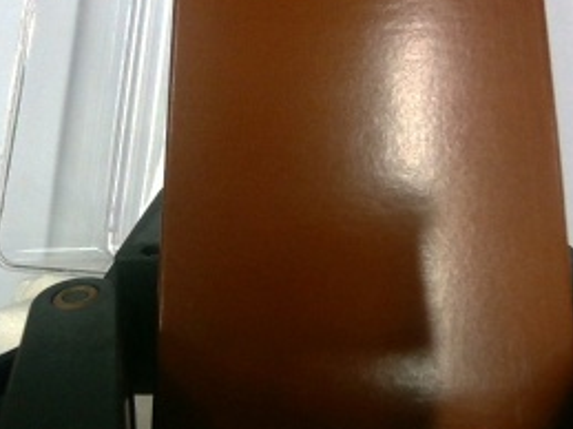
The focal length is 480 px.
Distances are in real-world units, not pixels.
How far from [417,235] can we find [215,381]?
0.04 m

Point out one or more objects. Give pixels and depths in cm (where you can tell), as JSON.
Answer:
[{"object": "clear bin", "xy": [63, 140]}, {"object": "brown box", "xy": [361, 197], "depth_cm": 7.0}]

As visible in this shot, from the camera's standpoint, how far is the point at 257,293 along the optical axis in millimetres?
70

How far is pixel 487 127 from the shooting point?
7.1cm

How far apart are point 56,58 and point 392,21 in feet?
0.75

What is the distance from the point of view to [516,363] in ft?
0.23

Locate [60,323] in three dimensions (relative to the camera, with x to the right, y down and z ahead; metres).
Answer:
(-0.032, 0.016, 0.068)

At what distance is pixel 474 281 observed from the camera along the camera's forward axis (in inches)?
2.73

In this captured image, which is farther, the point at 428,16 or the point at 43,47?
the point at 43,47

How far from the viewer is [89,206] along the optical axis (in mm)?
239

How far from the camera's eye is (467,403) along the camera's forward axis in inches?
2.69

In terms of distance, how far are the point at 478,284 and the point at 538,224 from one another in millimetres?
13

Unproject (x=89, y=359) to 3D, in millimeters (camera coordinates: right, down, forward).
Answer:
(-25, 18, 61)

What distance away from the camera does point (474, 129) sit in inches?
2.79

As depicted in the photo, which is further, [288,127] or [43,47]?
[43,47]

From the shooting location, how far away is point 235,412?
0.07 metres

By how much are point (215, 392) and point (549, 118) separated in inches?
2.50

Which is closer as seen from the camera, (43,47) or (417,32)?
(417,32)
